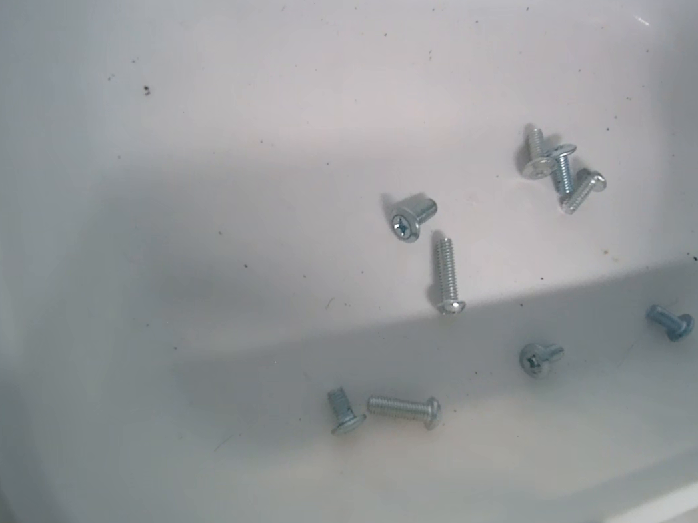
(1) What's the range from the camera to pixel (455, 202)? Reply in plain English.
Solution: Pixel (455, 202) sits about 153 mm away.
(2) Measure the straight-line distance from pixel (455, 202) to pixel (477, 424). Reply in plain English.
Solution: 70 mm
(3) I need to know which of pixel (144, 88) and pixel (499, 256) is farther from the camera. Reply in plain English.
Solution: Pixel (499, 256) is further away.
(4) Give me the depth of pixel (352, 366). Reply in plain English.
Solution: I'd say 139 mm.
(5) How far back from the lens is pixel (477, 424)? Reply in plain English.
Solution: That's 144 mm.
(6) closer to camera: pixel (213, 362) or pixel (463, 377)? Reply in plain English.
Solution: The nearer one is pixel (213, 362).
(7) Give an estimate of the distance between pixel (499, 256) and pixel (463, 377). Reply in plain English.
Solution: Around 42 mm, point to point.
